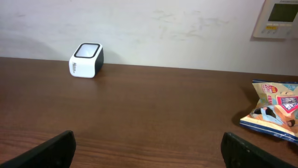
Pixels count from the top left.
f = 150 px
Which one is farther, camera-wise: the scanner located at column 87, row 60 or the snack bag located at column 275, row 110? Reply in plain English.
Of the scanner located at column 87, row 60 and the snack bag located at column 275, row 110, the one farther from the camera is the scanner.
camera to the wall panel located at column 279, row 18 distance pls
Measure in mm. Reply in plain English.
The wall panel located at column 279, row 18 sits 516 millimetres from the camera.
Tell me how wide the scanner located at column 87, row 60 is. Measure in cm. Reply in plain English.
The physical width of the scanner located at column 87, row 60 comes out to 11.9 centimetres.
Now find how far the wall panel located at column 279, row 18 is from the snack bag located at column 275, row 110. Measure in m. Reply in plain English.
Measured in 3D, the distance from the snack bag located at column 275, row 110 to the wall panel located at column 279, row 18 is 0.373 metres.
